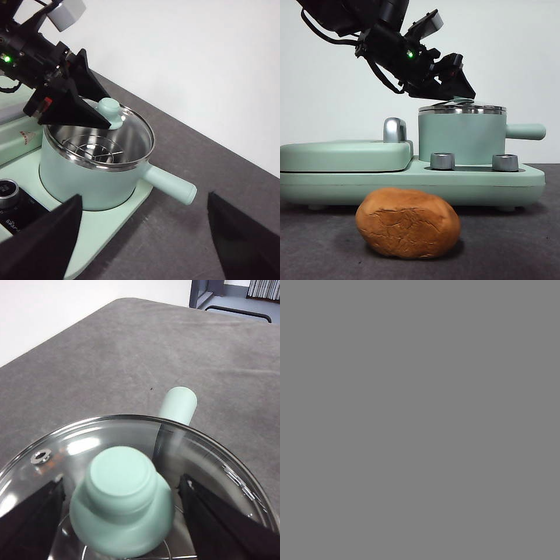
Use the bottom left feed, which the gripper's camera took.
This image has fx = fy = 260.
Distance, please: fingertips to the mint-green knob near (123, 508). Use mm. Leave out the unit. 19
